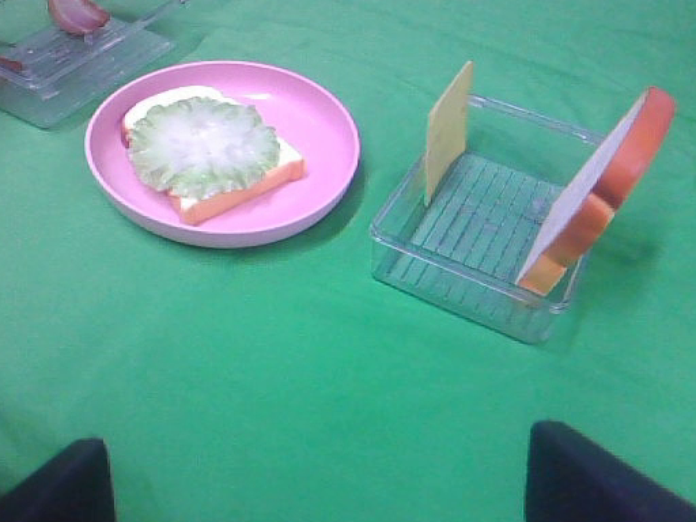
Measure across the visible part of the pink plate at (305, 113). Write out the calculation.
Real size ≈ 20.0 cm
Edge pixels: (86, 154), (359, 154)
Size in pixels = 359 - 86 = 273 px
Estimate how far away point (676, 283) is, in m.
0.49
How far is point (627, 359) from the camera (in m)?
0.45
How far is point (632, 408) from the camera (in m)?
0.42
